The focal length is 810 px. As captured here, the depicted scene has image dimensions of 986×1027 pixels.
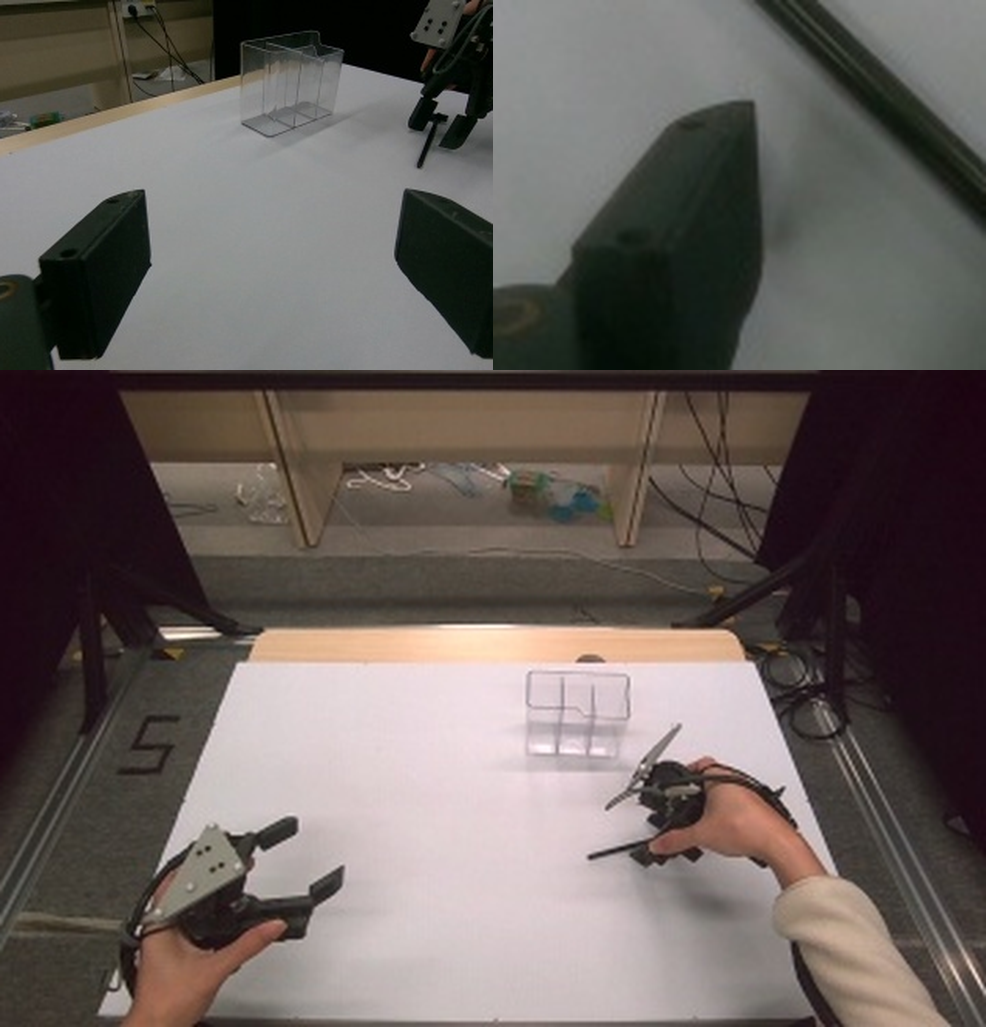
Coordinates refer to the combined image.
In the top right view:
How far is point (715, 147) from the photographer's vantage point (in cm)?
8.3

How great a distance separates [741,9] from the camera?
0.400 feet

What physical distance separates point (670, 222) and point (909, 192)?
0.058 metres

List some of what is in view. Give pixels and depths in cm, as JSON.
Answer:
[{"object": "black pen", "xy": [894, 106], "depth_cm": 11.6}]

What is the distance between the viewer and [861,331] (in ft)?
0.408

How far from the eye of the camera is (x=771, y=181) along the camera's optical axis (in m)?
0.124

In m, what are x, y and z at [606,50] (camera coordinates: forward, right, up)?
(0.128, -0.019, 0.021)

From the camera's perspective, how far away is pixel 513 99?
13.2 cm

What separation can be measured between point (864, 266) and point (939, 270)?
11 millimetres

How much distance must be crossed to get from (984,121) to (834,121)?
22 mm

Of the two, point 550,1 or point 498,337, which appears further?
point 550,1

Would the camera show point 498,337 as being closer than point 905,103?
Yes

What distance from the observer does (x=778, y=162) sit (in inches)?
4.87

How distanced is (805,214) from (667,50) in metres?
0.032

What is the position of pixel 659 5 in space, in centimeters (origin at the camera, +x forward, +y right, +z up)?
(12.5, -1.2, 2.7)

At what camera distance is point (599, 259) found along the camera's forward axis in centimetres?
6.7

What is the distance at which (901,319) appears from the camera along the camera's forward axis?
123 mm
